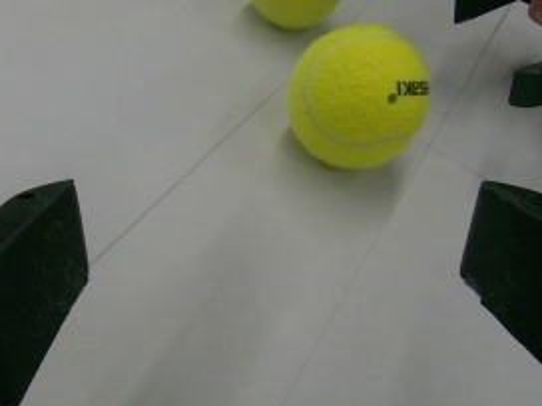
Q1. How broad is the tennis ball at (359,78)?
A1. Best guess: 2.4 inches.

